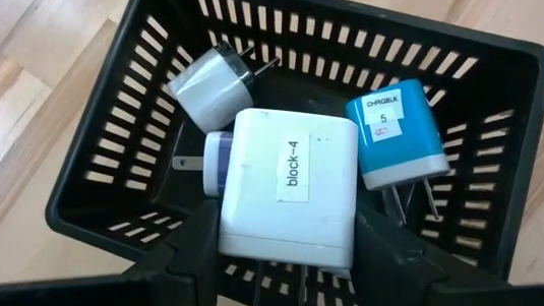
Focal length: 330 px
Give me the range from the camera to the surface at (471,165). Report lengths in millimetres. Roughly 129 millimetres from the viewpoint.
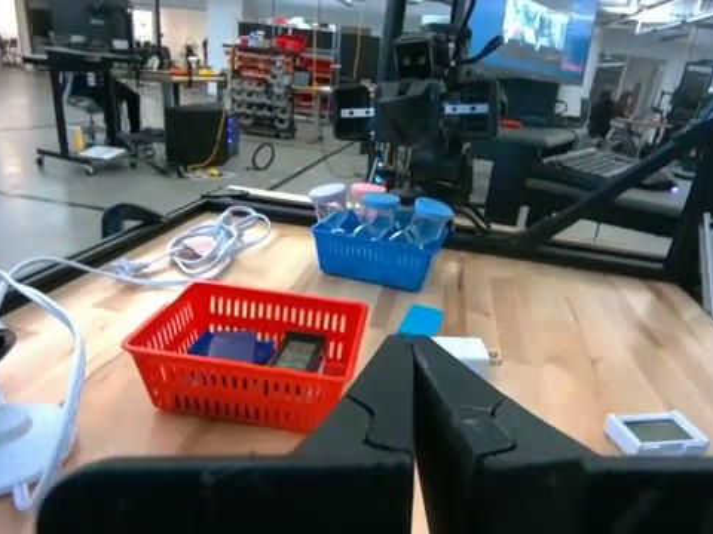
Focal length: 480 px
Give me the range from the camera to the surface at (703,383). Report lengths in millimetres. Roughly 435 millimetres from the viewpoint.
